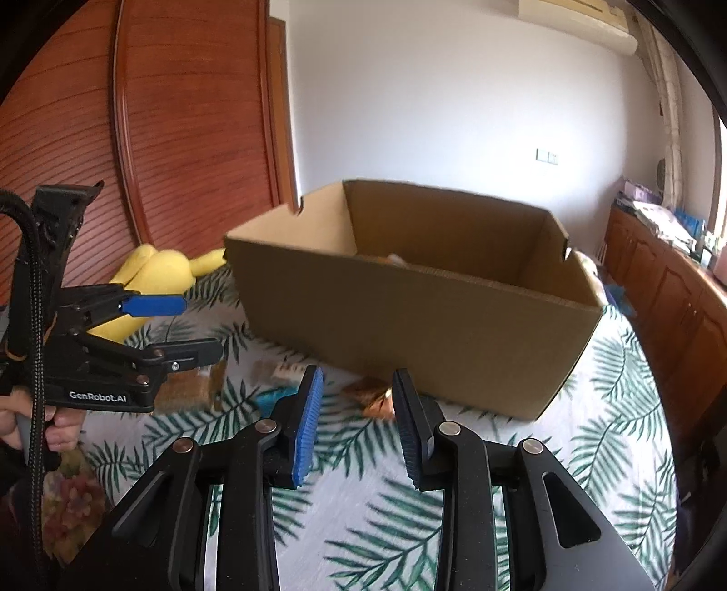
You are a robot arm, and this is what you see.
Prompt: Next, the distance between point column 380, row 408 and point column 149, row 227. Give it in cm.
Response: I'd say 86.9 cm.

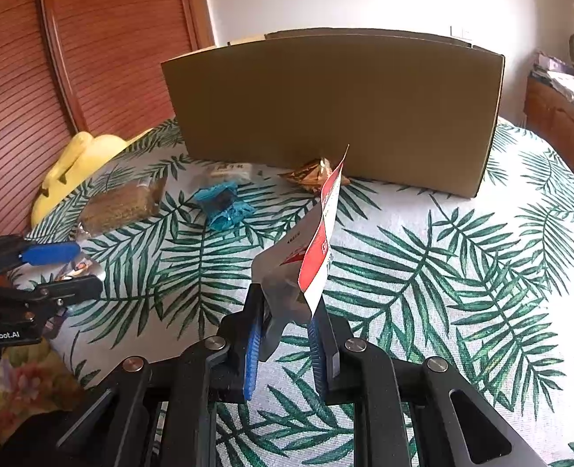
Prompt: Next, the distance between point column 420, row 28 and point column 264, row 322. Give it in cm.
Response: I'd say 207.9 cm.

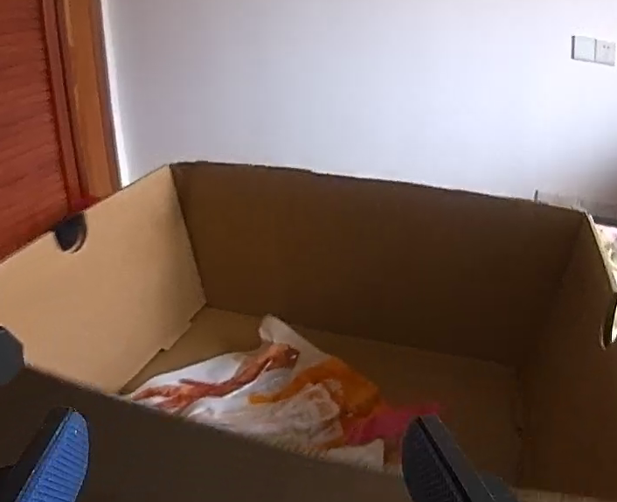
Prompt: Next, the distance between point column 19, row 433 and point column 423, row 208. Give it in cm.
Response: I'd say 27.0 cm.

